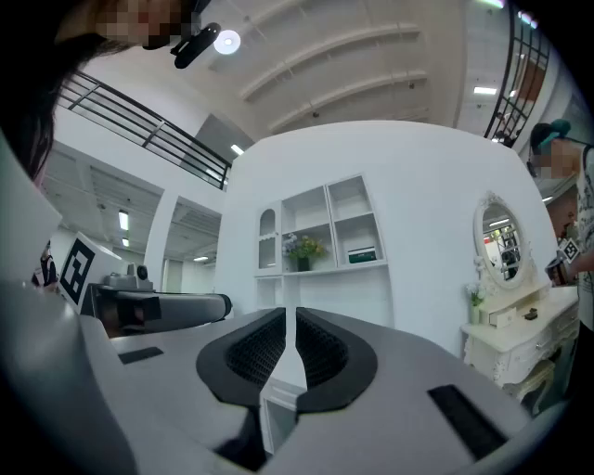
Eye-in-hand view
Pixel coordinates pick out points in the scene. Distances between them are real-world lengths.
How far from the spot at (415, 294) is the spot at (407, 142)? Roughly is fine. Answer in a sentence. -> I get 1338 mm.
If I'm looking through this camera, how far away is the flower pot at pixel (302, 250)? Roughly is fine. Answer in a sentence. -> I'd say 1041 mm.
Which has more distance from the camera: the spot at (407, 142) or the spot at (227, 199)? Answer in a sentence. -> The spot at (227, 199), it's more distant.
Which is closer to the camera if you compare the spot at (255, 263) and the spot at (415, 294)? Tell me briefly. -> Closer: the spot at (415, 294)
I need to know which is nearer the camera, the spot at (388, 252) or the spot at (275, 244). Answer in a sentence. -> It's the spot at (388, 252).
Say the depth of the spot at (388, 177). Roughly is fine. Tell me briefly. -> 998 mm.
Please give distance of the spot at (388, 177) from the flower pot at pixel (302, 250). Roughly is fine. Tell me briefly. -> Looks like 940 mm.
